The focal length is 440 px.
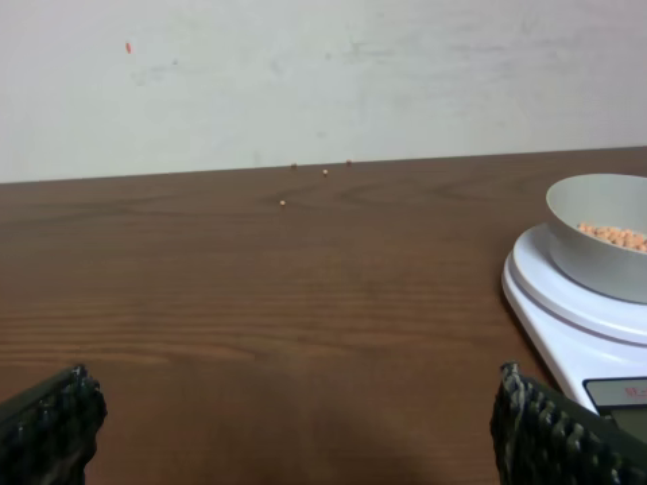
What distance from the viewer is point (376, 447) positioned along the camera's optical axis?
0.256 meters

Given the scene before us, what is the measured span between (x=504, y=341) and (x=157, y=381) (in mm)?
250

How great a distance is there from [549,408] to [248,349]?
263 mm

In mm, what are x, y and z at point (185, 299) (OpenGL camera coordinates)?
(-120, -49, -372)

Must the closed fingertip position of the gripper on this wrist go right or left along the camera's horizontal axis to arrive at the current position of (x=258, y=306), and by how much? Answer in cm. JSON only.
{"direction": "left", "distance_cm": 4.9}

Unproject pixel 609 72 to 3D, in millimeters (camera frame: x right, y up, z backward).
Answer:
(364, 218, -572)

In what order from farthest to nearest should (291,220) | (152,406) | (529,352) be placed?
(291,220)
(529,352)
(152,406)

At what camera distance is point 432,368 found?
0.999ft

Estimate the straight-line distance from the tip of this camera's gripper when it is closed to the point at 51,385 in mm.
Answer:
49

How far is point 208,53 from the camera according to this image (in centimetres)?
53.0

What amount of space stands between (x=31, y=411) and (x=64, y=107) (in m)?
0.596

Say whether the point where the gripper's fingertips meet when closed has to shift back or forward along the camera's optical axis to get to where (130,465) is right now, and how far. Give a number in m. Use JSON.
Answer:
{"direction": "forward", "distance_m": 0.152}

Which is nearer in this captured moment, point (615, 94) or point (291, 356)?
point (291, 356)

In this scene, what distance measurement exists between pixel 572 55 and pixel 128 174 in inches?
23.74

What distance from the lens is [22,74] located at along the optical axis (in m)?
0.528

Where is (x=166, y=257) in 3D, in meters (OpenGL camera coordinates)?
(-0.157, -0.015, -0.428)

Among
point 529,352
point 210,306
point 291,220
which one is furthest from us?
point 291,220

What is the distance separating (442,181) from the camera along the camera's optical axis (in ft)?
1.817

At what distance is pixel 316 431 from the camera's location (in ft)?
0.868

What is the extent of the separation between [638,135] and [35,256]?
2.531 feet

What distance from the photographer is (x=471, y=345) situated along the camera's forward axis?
12.68 inches

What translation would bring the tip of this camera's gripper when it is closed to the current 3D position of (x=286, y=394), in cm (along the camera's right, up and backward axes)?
(-1.9, -6.7, -19.4)

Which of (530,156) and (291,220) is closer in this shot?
(291,220)

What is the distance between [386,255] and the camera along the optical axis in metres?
0.422

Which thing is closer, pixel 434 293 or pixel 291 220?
pixel 434 293

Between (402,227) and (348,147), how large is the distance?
18.5cm

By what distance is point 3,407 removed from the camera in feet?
0.233
